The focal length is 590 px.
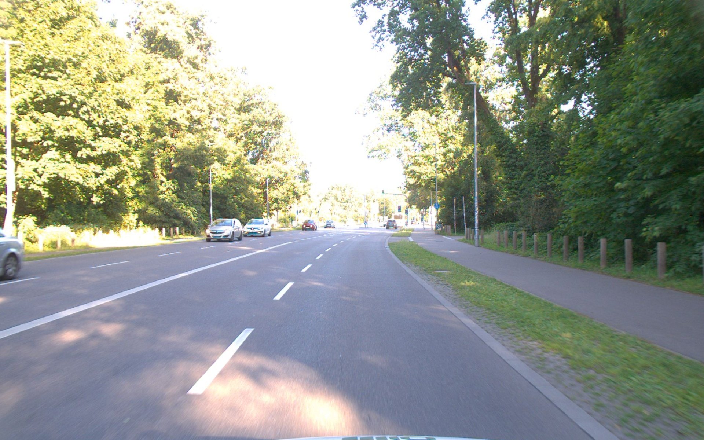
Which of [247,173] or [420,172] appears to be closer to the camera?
[420,172]

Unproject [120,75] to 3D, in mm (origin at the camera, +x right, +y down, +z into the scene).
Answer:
(-11924, -6740, 29717)

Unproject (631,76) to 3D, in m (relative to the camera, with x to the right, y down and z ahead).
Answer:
(7.53, -3.66, 16.26)

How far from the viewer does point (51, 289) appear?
39.7ft

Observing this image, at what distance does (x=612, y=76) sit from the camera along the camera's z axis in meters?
21.0

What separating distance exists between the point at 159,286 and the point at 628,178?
12.2m

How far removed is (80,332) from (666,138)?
12.5 m

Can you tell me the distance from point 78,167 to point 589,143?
23.0 metres

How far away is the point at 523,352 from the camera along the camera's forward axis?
273 inches

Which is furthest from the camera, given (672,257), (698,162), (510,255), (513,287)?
(510,255)

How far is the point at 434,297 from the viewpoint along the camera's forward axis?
11650 mm

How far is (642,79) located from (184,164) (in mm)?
39961

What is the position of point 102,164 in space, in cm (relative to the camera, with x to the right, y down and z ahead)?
(-1330, -259, 3080)

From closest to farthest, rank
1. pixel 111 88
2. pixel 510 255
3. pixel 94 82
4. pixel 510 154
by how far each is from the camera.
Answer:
pixel 510 255
pixel 94 82
pixel 111 88
pixel 510 154

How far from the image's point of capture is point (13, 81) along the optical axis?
25.9 meters

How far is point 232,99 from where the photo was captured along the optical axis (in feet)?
212

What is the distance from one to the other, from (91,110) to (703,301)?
25748 mm

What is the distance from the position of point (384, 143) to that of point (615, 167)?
54.2 meters

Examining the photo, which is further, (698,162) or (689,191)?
(698,162)

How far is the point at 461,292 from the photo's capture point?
12555 millimetres

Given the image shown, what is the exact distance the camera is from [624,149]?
1744 centimetres

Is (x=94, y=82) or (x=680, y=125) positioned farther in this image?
(x=94, y=82)

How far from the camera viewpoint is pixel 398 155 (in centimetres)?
7434
